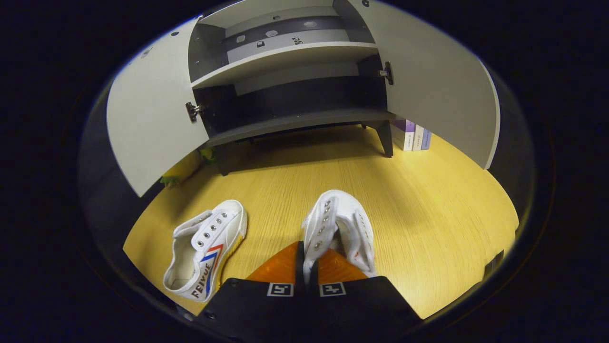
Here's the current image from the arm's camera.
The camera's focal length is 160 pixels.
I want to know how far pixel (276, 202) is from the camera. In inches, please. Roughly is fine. about 11 inches
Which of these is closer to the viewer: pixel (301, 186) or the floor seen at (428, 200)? the floor seen at (428, 200)
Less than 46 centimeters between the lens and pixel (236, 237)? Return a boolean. true
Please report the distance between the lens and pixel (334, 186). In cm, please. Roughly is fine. about 30 centimeters
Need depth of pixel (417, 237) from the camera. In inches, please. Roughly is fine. about 6 inches
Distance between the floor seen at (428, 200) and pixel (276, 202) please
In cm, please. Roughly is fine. about 30 centimeters
